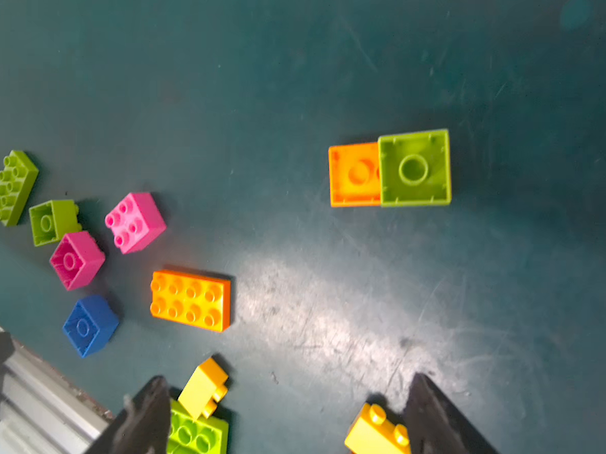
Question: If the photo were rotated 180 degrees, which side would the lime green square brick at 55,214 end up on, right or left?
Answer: Right

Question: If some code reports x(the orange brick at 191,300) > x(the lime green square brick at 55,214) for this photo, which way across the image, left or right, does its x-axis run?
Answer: Right

